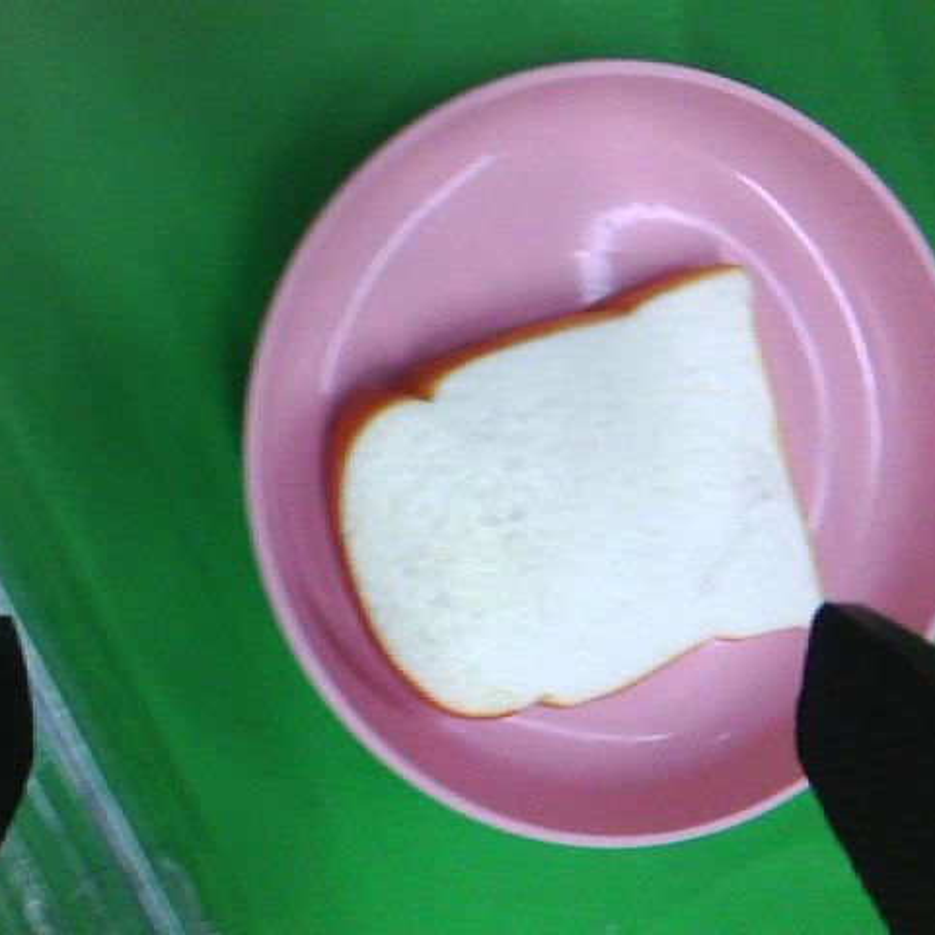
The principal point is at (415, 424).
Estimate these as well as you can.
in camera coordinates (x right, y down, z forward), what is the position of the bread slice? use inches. (1.6, 0.9, 10.2)
